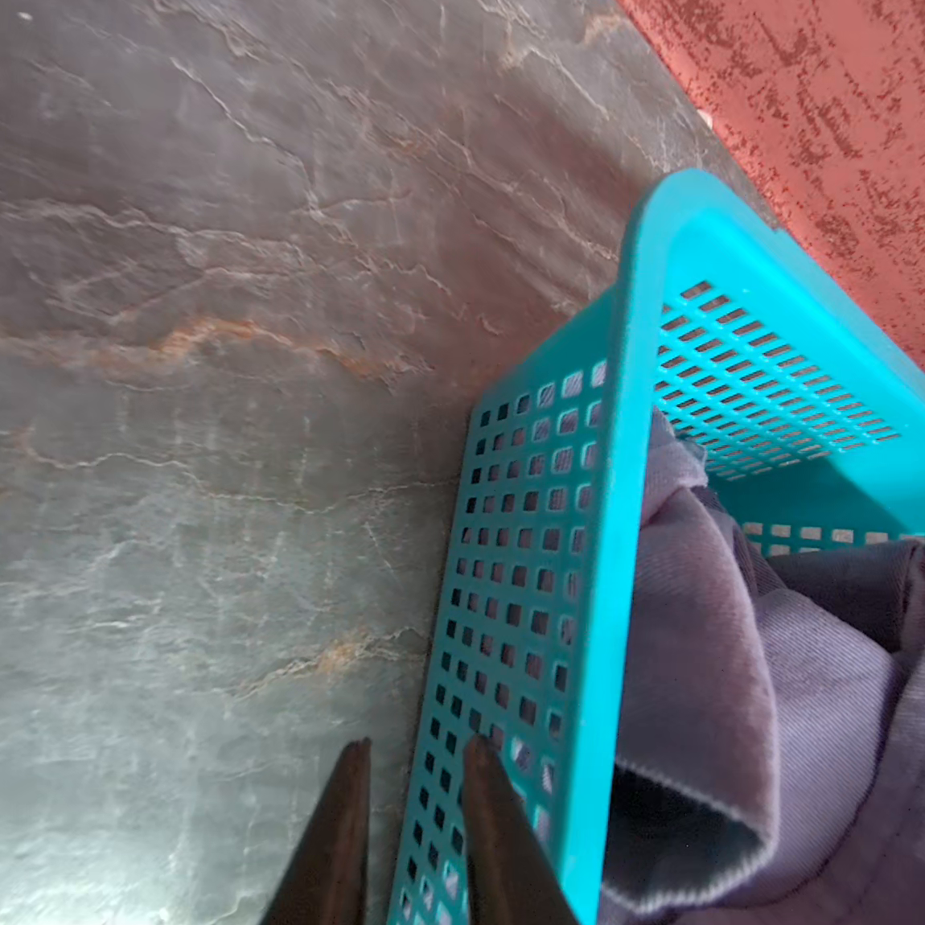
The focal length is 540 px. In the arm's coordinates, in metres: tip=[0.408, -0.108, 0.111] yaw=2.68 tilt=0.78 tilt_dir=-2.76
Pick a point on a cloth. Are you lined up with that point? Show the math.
Cloth: pixel (865, 782)
Spot straight below the gripper: (251, 646)
Offset right in the picture ≈ 0.166 m
Offset up in the picture ≈ -0.041 m
Picture right, in the arm's axes = (cos(yaw), sin(yaw)) = (cos(2.68), sin(2.68)) = (-0.895, 0.445)
Picture up, in the arm's axes = (-sin(yaw), cos(yaw)) = (-0.445, -0.895)
Move = offset right × picture right + offset up × picture up = 0.166 × (-0.895, 0.445) + (-0.041) × (-0.445, -0.895) = (-0.130, 0.111) m
New position = tip + move = (0.408, -0.108) + (-0.130, 0.111) = (0.278, 0.003) m
Length of the move = √((-0.130)² + 0.111²) = 0.171 m
Lined up (within 0.02 m)? 0.171 ≥ 0.02, so no
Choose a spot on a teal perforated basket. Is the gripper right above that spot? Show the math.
Teal perforated basket: pixel (725, 333)
Spot straight below the gripper: (251, 646)
Offset right in the picture ≈ 0.140 m
Offset up in the picture ≈ 0.099 m
Picture right, in the arm's axes = (cos(yaw), sin(yaw)) = (cos(2.68), sin(2.68)) = (-0.895, 0.445)
Picture up, in the arm's axes = (-sin(yaw), cos(yaw)) = (-0.445, -0.895)
Move = offset right × picture right + offset up × picture up = 0.140 × (-0.895, 0.445) + 0.099 × (-0.445, -0.895) = (-0.169, -0.026) m
New position = tip + move = (0.408, -0.108) + (-0.169, -0.026) = (0.239, -0.134) m
Length of the move = √((-0.169)² + (-0.026)²) = 0.171 m
Lined up (within 0.02 m)? 0.171 ≥ 0.02, so no
